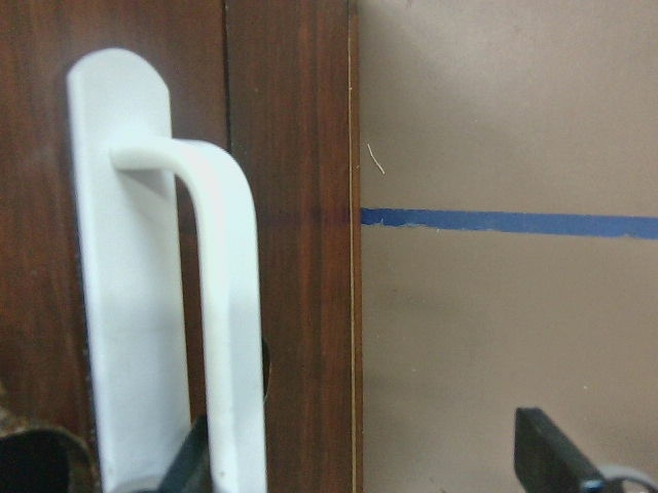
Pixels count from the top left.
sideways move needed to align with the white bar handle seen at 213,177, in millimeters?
35 to the left
